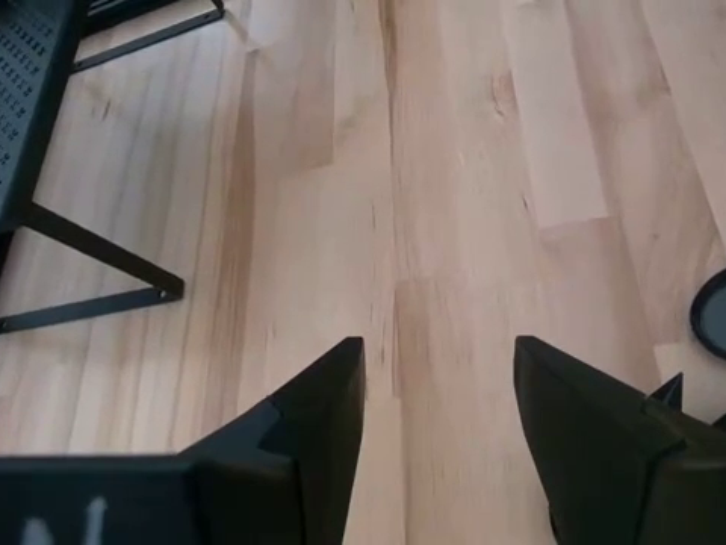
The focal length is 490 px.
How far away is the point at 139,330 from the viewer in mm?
384

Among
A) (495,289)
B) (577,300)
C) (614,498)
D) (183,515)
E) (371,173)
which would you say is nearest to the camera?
(183,515)

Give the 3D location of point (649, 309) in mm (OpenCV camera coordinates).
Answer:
(153, 20, 249)

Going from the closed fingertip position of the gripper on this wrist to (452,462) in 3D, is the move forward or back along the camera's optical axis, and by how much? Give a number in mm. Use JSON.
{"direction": "forward", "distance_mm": 151}

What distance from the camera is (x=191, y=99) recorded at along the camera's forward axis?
1.546 feet

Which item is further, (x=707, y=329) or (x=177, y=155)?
(x=177, y=155)

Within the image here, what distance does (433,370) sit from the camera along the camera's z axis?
28.3 cm

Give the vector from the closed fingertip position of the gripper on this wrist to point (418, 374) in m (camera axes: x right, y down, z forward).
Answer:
(0.015, 0.040, 0.177)

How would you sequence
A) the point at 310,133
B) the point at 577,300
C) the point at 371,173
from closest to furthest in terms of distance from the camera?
1. the point at 577,300
2. the point at 371,173
3. the point at 310,133

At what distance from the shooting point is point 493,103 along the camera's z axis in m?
0.337

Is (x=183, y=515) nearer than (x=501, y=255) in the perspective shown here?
Yes

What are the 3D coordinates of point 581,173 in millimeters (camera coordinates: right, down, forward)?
(135, -61, 293)

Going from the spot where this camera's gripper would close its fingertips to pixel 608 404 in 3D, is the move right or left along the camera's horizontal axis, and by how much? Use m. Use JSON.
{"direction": "right", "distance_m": 0.018}

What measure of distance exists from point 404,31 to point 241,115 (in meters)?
0.156

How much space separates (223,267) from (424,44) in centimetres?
23.3

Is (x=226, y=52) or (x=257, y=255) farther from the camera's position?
(x=226, y=52)

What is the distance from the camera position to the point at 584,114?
0.307 metres

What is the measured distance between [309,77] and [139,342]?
253 mm

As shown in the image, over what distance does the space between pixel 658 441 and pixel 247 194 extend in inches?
14.58

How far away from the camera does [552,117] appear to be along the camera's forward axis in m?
0.316

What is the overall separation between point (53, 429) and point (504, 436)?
332mm

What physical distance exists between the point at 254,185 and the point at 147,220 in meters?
0.106

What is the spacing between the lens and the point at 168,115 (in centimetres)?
47.5

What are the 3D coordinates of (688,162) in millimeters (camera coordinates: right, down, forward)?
(189, -64, 270)

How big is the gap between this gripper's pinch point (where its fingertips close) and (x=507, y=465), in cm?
17.1

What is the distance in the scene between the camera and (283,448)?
2.42 inches

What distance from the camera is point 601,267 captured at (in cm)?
26.7
